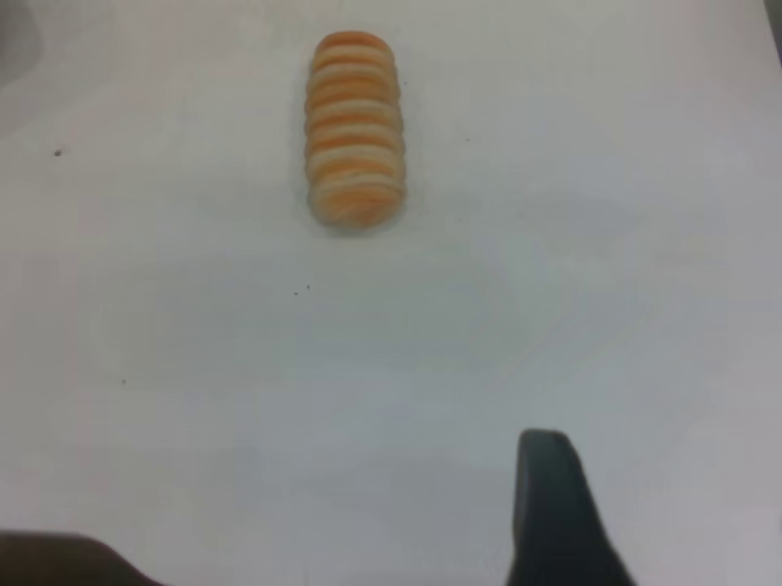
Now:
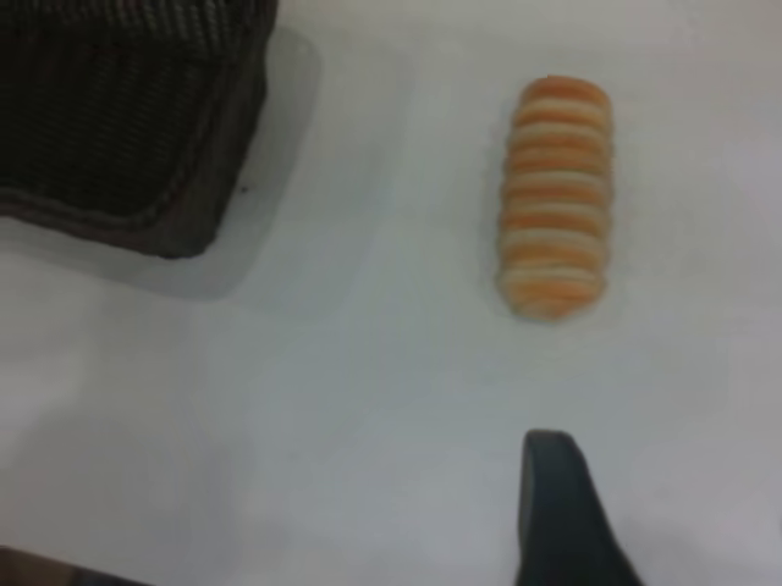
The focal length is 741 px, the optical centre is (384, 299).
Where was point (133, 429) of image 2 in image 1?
out of view
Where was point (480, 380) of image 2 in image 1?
[306, 291]
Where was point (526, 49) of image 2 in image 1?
[318, 24]
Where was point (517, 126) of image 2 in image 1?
[314, 71]
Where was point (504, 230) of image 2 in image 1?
[310, 156]
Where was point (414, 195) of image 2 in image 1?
[230, 144]
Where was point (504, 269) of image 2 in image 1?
[313, 187]
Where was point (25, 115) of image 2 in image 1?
out of view
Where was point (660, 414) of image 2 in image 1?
[464, 299]
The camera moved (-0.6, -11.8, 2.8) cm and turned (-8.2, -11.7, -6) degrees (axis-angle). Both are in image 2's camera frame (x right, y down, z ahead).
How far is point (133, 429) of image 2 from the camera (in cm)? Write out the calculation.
In image 1: out of view, so can't triangulate
Depth by eye ≈ 44.5 cm
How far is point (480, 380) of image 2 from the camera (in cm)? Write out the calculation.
In image 1: (306, 291)
Lens distortion: small
With the camera's turn undone = (306, 291) rotated by (8.2, 11.7, 6) degrees = (465, 184)
Parallax in y = 184 - 380 = -196 px
Pixels from centre = 184 - 299 = -115 px
Depth = (focal length × move down - pixels from centre × move ahead) / parallax = (741 × (-11.8) - (-115) × 2.8) / (-196) = (-8743.8 - (-322)) / (-196) = -8421.8 / (-196) = 43.0 cm
